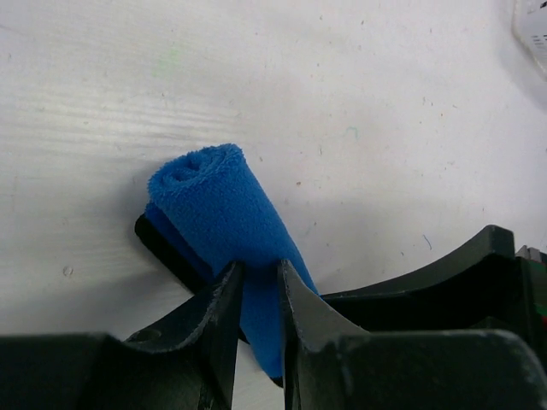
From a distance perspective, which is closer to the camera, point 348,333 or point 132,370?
point 132,370

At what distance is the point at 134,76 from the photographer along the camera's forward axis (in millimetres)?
151

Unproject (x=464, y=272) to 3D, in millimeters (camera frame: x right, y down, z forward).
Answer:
(81, 28, 145)

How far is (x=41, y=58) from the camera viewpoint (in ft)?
0.425

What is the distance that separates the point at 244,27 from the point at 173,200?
116mm

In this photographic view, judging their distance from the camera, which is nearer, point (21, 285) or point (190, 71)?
point (21, 285)

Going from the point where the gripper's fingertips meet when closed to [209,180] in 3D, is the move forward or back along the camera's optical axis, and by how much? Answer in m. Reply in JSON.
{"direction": "back", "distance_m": 0.024}

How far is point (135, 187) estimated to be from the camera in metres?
0.155

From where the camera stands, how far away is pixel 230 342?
0.122 metres

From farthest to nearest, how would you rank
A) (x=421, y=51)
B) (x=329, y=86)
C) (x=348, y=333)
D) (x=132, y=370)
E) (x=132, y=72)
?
1. (x=421, y=51)
2. (x=329, y=86)
3. (x=132, y=72)
4. (x=348, y=333)
5. (x=132, y=370)

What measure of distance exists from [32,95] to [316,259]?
179 millimetres

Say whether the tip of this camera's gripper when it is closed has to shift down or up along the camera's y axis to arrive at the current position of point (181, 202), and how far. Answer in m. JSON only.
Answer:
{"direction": "up", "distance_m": 0.026}

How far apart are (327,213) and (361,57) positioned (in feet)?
0.392

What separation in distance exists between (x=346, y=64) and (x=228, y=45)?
0.317ft

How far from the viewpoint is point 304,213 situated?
222mm

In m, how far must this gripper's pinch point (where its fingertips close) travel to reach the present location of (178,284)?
0.051

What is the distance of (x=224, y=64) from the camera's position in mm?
178

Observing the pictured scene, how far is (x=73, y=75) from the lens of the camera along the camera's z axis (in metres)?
0.136

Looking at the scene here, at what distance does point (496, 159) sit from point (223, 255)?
1.372ft

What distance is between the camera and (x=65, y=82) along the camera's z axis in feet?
0.442

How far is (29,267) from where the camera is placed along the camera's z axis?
0.132 m

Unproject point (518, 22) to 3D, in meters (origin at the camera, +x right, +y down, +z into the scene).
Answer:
(0.303, -0.235, 0.418)

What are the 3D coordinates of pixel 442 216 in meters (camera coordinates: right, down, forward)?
(0.168, 0.009, 0.342)

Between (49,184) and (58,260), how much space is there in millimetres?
31

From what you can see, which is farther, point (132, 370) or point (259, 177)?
point (259, 177)

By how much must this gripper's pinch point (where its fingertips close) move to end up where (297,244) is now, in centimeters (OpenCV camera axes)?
(2.1, 0.0, 7.2)

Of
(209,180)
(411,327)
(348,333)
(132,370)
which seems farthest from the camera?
(411,327)
